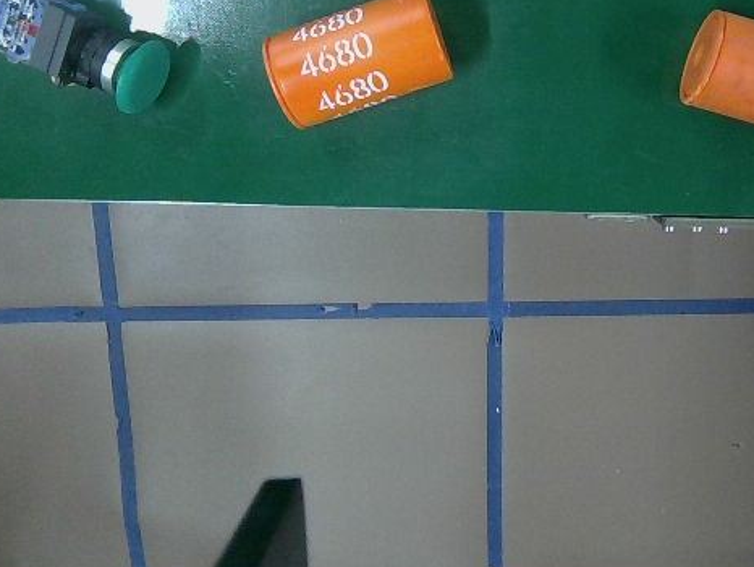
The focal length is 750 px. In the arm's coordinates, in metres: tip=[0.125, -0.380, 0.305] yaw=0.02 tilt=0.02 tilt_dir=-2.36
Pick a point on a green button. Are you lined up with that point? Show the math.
Green button: pixel (139, 80)
Spot straight below the gripper: (500, 248)
Gap right in the picture ≈ -0.177 m
Gap up in the picture ≈ 0.103 m
Picture right, in the arm's axes = (cos(yaw), sin(yaw)) = (cos(0.02), sin(0.02)) = (1.000, 0.020)
Picture up, in the arm's axes = (-sin(yaw), cos(yaw)) = (-0.020, 1.000)
Move = gap right × picture right + gap up × picture up = -0.177 × (1.000, 0.020) + 0.103 × (-0.020, 1.000) = (-0.179, 0.099) m
New position = tip + move = (0.125, -0.380) + (-0.179, 0.099) = (-0.054, -0.281) m
Length of the move = √((-0.179)² + 0.099²) = 0.205 m
Lined up (within 0.02 m)? 0.205 ≥ 0.02, so no
